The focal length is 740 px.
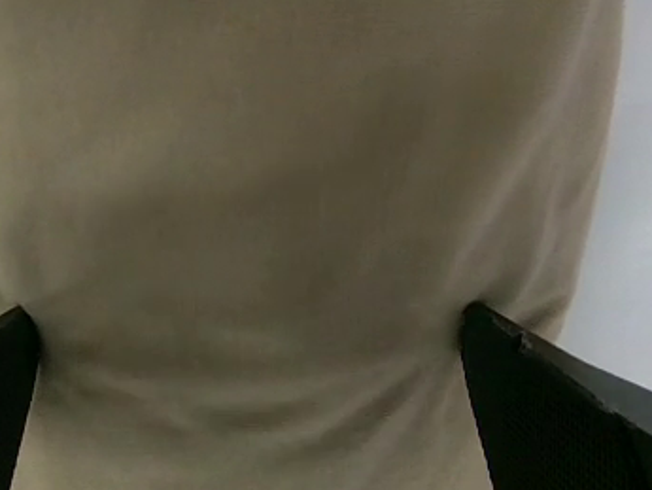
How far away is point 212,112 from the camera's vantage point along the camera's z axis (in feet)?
0.39

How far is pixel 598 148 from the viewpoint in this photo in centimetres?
15.3

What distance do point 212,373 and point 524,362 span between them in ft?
0.18

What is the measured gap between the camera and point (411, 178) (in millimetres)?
132

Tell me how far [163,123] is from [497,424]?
7.9 cm

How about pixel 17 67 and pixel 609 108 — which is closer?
pixel 17 67

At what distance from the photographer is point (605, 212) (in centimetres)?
18.2

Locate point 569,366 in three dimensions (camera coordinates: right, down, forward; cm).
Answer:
(3.6, 1.8, 11.5)

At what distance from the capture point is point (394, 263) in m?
0.14

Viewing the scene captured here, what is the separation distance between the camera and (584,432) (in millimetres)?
99

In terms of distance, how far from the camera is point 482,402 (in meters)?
0.14

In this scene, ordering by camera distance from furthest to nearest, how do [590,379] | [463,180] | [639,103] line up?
[639,103], [463,180], [590,379]

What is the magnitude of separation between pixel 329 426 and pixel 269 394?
0.02 m

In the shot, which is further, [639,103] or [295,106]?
[639,103]

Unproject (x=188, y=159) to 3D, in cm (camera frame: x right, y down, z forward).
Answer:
(-2.3, -1.4, 12.1)

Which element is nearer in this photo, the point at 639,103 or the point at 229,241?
the point at 229,241

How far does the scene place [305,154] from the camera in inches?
4.93

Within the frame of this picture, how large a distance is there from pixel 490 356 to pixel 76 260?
0.08 meters

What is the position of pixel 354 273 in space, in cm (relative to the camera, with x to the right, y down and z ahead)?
(0.5, 0.5, 13.7)

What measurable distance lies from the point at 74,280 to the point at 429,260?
0.215 feet

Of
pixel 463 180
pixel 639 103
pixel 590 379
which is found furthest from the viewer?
pixel 639 103

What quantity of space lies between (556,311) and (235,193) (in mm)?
84

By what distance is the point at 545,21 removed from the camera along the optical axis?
0.411 feet
